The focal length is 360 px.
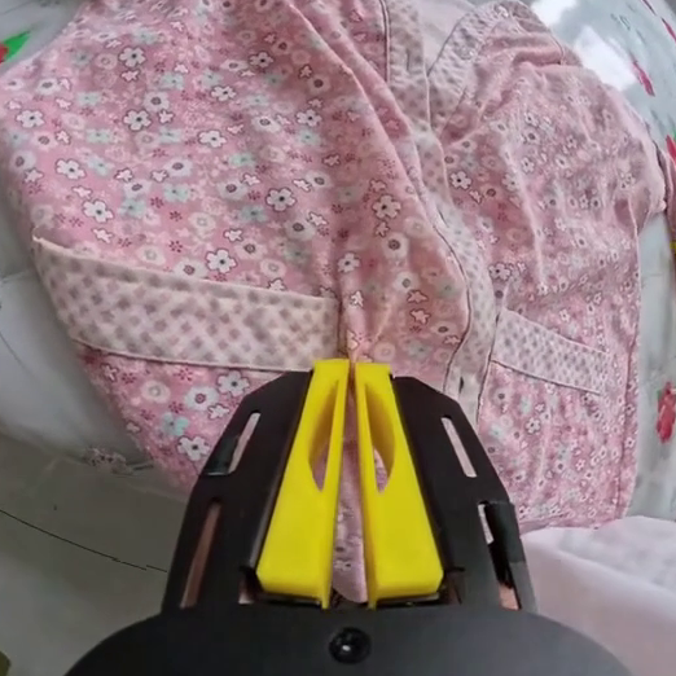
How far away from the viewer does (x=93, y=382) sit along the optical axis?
0.16 meters

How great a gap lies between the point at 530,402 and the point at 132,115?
32.8cm

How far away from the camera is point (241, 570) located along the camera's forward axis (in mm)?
59

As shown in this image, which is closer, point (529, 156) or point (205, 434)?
point (205, 434)

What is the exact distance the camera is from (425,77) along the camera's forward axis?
8.68 inches

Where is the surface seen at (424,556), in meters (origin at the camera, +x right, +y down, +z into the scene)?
(0.016, 0.042, 0.062)

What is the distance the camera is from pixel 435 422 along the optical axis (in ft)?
0.31

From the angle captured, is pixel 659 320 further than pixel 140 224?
Yes

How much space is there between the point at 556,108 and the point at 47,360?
0.41 metres

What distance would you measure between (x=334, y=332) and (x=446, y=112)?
0.592ft

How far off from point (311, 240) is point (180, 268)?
0.233ft

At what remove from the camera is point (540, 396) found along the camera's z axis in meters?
0.26

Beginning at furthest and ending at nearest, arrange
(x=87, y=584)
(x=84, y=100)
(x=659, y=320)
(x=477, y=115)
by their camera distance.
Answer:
1. (x=87, y=584)
2. (x=659, y=320)
3. (x=477, y=115)
4. (x=84, y=100)

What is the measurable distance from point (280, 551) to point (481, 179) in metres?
0.25

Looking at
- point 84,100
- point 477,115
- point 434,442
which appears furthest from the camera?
point 477,115

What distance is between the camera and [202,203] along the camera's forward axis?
7.15 inches

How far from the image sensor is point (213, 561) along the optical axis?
0.198 ft

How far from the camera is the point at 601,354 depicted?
295 mm

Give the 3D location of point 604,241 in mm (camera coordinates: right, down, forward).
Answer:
(241, -93, 274)

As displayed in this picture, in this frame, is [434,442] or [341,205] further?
[341,205]

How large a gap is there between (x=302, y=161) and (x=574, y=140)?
241 mm

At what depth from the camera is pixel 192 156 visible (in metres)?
0.18

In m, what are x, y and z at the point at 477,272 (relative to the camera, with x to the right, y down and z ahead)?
(0.090, -0.044, 0.227)
